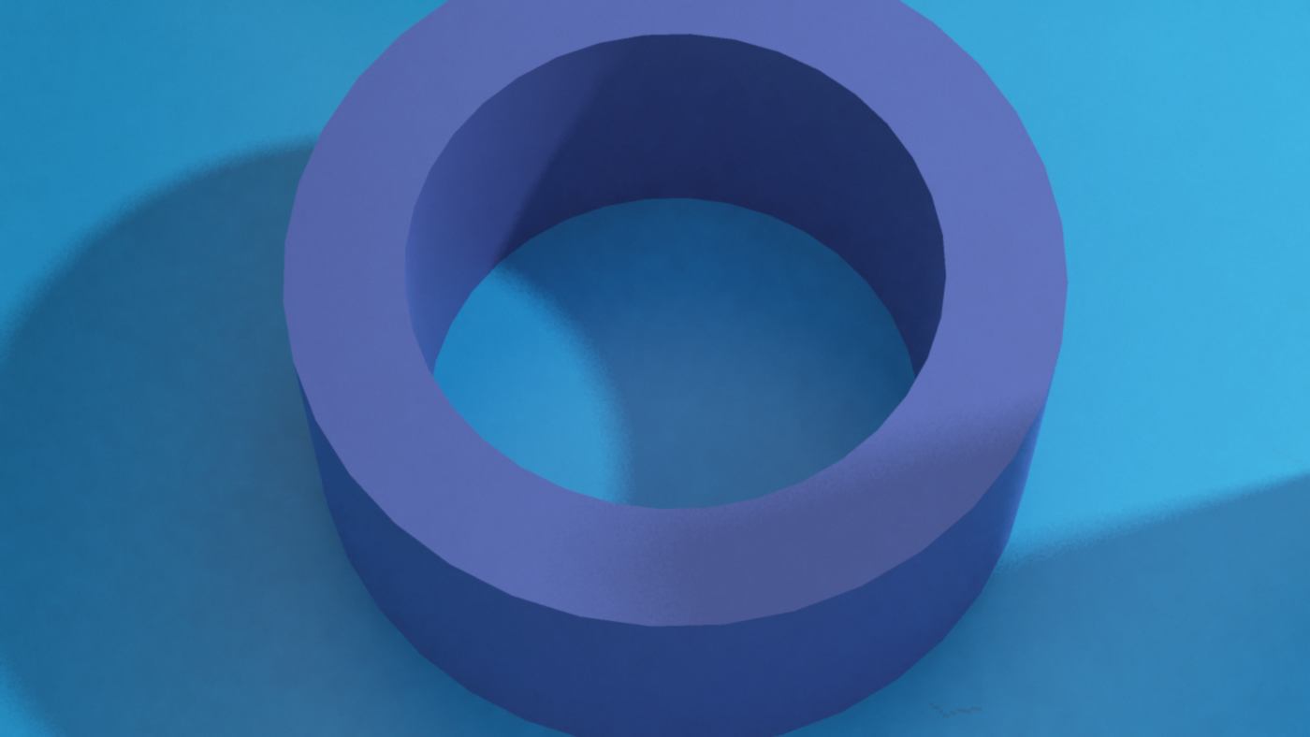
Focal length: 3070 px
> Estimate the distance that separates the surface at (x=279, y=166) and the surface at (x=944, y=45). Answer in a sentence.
I'd say 11.4 centimetres.
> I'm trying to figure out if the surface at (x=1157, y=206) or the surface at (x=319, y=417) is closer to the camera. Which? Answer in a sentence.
Pretty sure it's the surface at (x=319, y=417).
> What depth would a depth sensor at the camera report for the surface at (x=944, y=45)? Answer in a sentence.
It's 44.6 centimetres away.
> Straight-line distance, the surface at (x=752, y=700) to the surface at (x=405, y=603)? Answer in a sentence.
The distance is about 5.2 centimetres.
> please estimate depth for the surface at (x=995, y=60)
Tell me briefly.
Somewhere near 50.2 centimetres.
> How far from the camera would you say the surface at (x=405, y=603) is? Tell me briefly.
Approximately 44.0 centimetres.
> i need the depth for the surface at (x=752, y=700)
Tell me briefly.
Depth: 43.4 centimetres.
